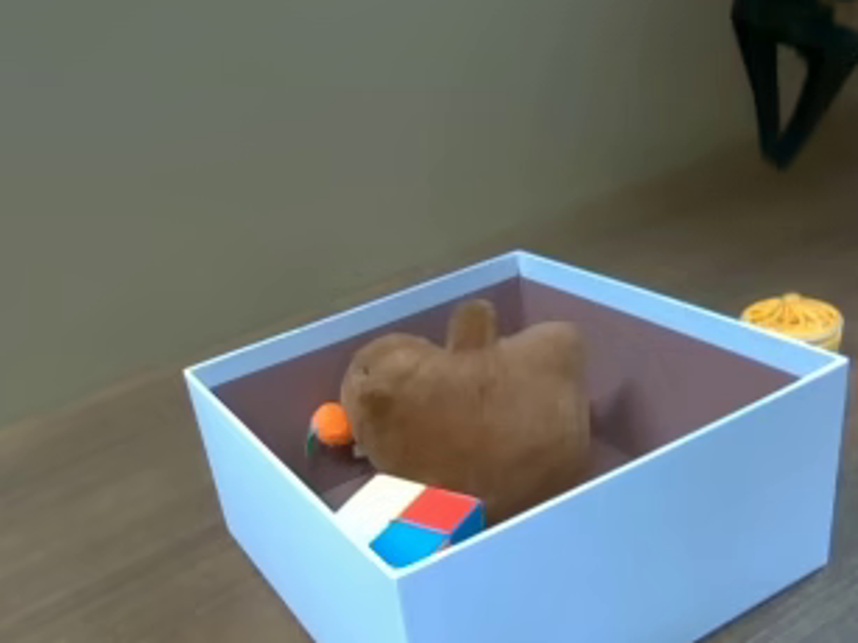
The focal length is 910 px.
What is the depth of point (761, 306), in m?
0.517
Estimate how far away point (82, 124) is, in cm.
57.3
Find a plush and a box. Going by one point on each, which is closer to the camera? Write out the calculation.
Plush: at (470, 409), depth ≈ 39.1 cm
Box: at (482, 638), depth ≈ 27.4 cm
Depths: 27.4 < 39.1
Closer: box
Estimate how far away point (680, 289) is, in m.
0.613
